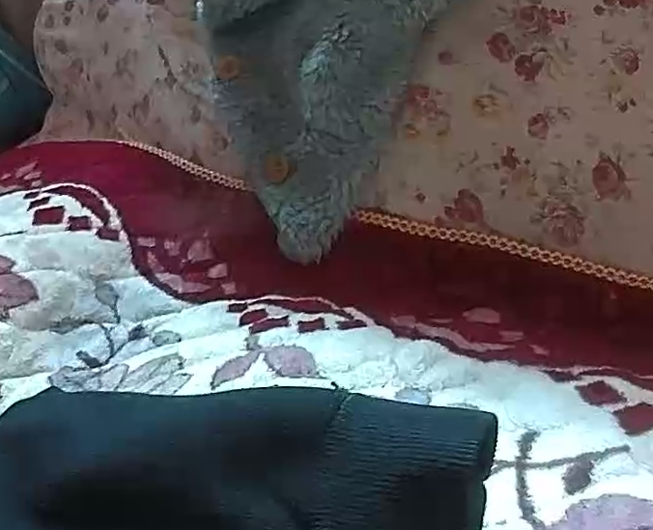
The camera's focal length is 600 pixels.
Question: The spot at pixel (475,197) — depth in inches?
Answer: 17.4

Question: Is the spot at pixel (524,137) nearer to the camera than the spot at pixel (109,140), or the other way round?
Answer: spot at pixel (524,137)

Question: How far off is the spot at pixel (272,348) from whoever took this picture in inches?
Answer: 15.8

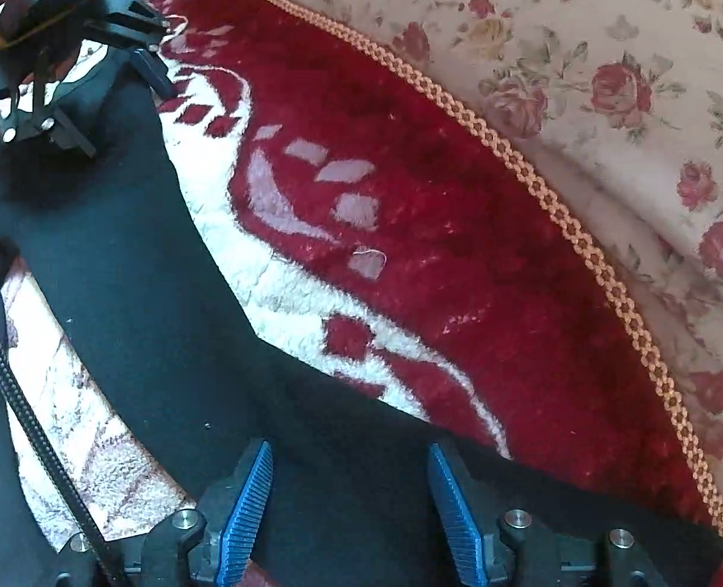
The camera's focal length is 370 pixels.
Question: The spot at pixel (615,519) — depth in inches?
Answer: 3.9

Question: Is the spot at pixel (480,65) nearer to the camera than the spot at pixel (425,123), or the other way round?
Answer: spot at pixel (480,65)

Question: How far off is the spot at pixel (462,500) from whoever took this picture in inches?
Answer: 3.1

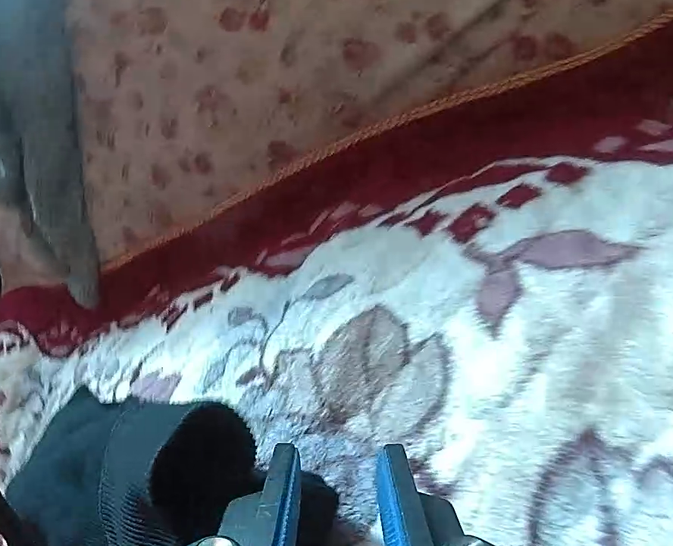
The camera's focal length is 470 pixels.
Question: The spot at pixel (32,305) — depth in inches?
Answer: 27.3

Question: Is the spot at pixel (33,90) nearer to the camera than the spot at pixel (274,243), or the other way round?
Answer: spot at pixel (274,243)

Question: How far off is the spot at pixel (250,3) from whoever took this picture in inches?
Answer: 14.2

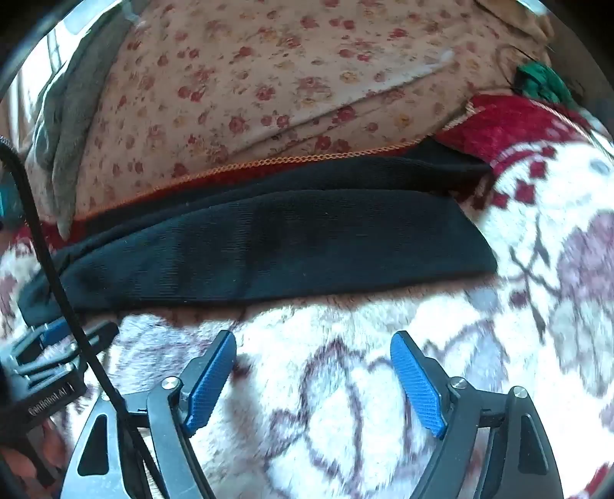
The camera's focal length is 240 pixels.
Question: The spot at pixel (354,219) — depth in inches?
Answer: 6.3

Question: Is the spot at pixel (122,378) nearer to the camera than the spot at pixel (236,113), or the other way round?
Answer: spot at pixel (122,378)

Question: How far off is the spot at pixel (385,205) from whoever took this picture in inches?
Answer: 6.6

